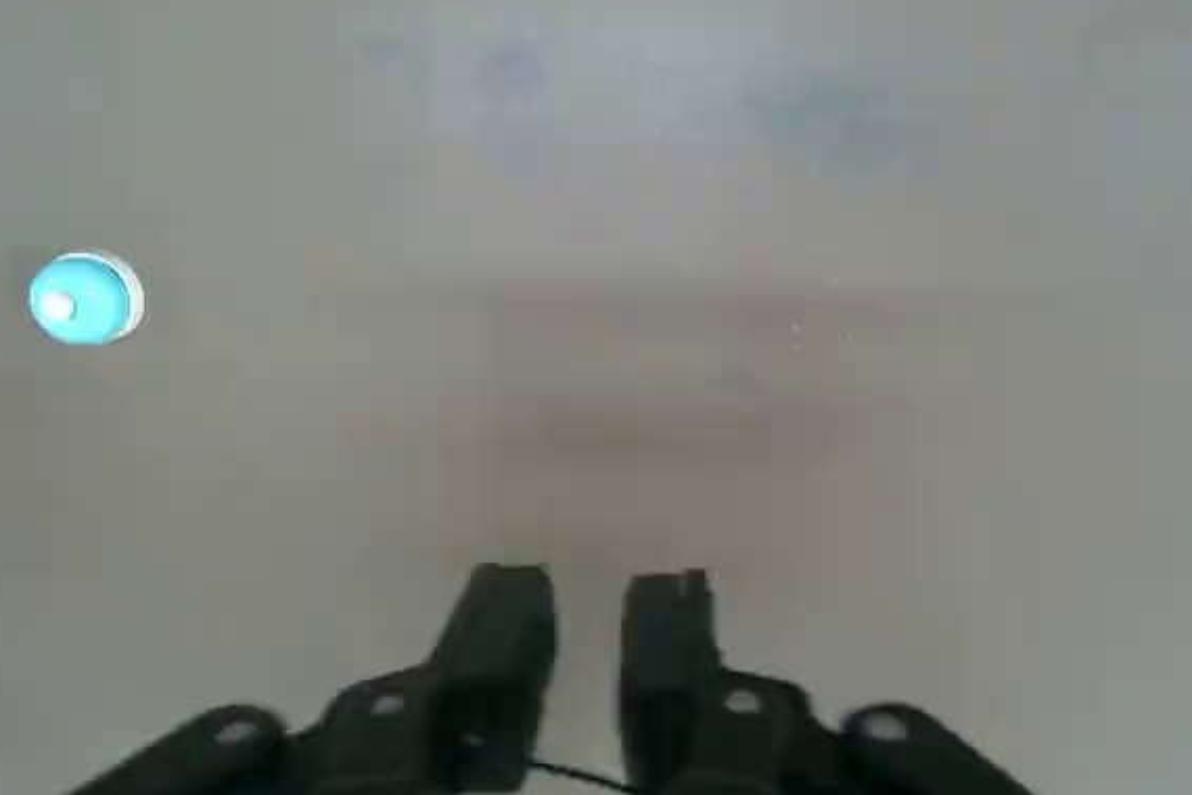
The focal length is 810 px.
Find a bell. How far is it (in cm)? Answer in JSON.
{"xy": [86, 302], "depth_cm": 52.6}
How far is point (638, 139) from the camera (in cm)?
54.1
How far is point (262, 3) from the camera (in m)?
0.52
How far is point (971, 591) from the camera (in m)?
0.63
